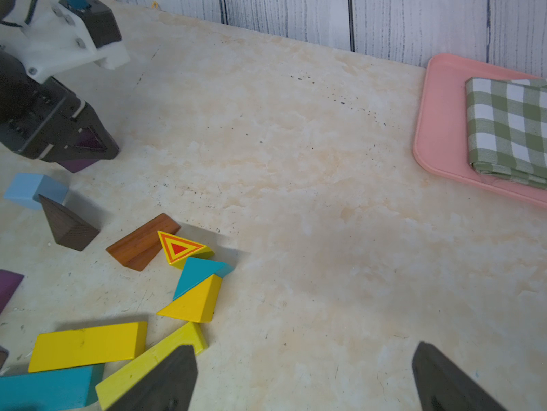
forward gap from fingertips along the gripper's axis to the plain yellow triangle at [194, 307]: 0.092m
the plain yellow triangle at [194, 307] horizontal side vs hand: Left
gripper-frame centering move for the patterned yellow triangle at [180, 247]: 0.128m to the left / 0.039m down
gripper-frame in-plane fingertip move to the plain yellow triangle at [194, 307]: 0.106m to the left / 0.075m down
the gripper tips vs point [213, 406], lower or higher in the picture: Higher
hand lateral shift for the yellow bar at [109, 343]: 0.183m to the left
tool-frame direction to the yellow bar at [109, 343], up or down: Down
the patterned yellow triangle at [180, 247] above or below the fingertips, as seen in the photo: Above
